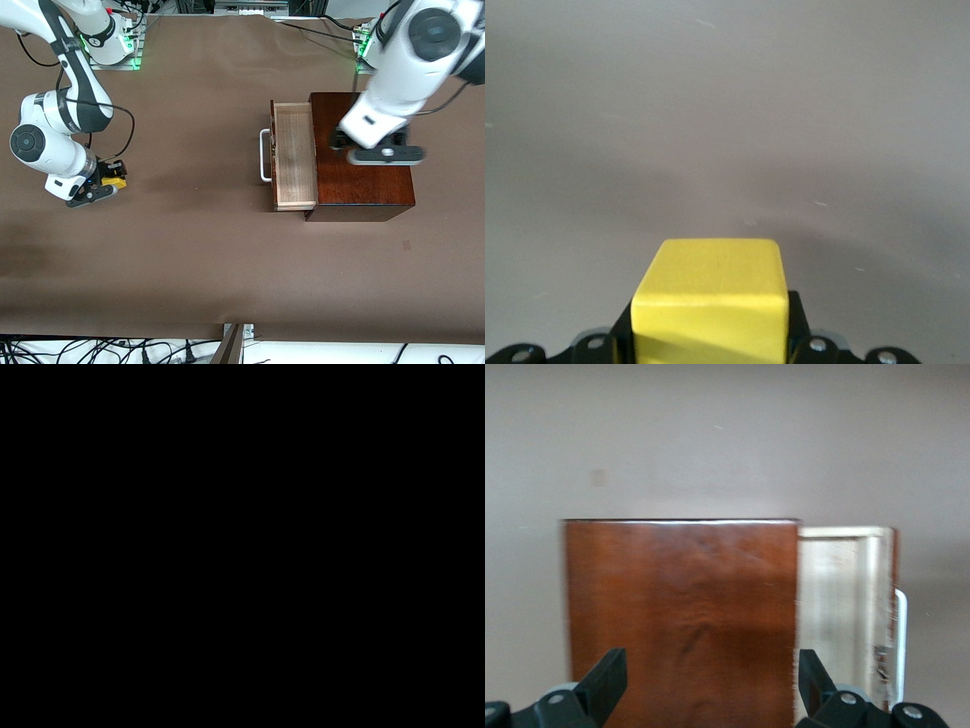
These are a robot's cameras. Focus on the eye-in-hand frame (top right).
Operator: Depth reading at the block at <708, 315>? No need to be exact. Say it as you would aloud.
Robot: twelve centimetres
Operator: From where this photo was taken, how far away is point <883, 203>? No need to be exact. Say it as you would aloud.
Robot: twenty-seven centimetres
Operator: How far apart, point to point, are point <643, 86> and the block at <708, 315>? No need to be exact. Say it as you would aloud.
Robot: twenty centimetres
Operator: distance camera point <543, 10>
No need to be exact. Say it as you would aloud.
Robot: twenty-seven centimetres
